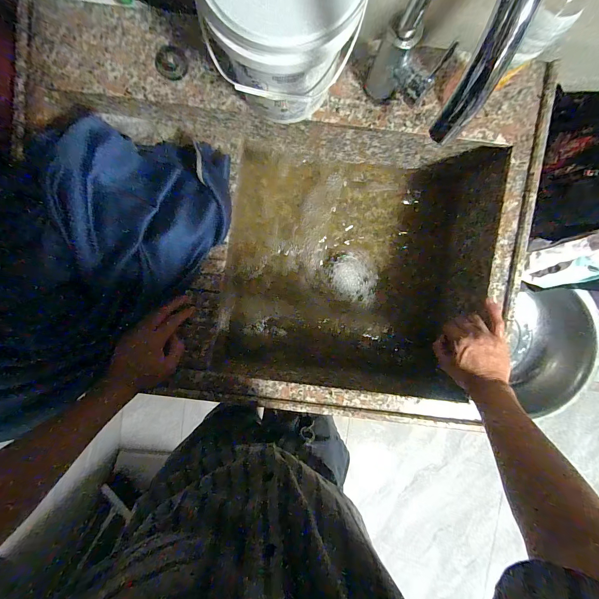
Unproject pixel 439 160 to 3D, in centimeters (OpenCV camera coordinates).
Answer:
(27.3, -27.0, 60.4)

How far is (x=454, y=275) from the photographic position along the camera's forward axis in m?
0.635

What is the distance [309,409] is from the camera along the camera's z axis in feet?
1.677

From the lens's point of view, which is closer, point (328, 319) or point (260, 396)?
point (260, 396)

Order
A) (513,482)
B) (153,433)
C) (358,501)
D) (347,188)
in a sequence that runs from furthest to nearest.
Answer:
(358,501)
(153,433)
(347,188)
(513,482)

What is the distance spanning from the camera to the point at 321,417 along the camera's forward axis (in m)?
0.628

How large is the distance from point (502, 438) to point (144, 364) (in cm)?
51.7

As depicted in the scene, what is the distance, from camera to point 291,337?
2.134 feet

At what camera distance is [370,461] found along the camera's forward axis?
1.440m

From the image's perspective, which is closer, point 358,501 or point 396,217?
point 396,217

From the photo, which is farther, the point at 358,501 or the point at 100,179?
the point at 358,501

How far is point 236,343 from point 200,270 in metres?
0.175

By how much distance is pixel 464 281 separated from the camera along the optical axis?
619mm

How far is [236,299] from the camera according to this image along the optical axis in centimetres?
64.2

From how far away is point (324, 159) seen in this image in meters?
0.649

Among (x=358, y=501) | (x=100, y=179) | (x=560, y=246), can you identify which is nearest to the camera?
(x=100, y=179)

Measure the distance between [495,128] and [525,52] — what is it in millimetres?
153

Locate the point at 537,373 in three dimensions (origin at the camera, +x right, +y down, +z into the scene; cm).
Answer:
(66.5, 21.0, 85.6)

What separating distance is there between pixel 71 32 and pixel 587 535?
0.896 meters

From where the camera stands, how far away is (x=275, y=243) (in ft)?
2.154

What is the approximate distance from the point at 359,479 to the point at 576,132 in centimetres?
148.5

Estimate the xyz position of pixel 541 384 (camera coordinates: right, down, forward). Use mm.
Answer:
(661, 236, 837)

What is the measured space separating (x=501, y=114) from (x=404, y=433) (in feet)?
4.347
